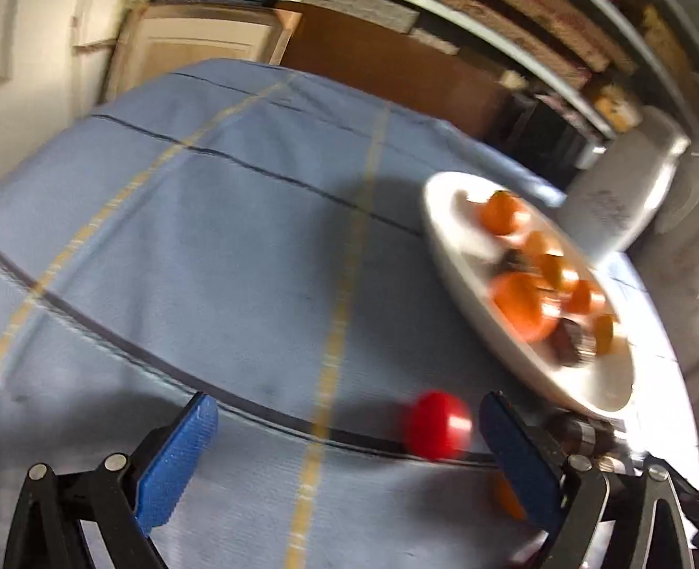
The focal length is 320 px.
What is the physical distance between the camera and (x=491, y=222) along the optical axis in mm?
276

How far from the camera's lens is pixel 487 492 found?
127 millimetres

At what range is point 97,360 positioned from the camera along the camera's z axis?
10.3 cm

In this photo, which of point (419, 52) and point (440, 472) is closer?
point (440, 472)

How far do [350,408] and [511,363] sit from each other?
3.57 inches

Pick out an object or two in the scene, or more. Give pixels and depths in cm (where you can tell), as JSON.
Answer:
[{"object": "red tomato", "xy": [437, 433]}, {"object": "wooden cabinet", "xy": [207, 51], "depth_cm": 80.1}]

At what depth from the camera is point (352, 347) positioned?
0.158 metres

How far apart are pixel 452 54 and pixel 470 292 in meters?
1.192

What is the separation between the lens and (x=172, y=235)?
0.161 m

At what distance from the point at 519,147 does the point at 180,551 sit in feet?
4.211

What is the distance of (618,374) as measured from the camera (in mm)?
205

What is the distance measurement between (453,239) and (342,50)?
39.44 inches

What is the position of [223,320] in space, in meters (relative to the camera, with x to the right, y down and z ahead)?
(-0.059, 0.016, 0.142)

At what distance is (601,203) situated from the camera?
0.369 meters

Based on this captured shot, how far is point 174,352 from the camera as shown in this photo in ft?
0.401

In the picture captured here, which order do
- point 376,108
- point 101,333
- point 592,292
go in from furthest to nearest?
1. point 376,108
2. point 592,292
3. point 101,333

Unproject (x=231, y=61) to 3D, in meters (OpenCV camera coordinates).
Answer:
(-0.196, -0.378, 0.419)

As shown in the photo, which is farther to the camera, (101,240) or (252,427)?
(101,240)
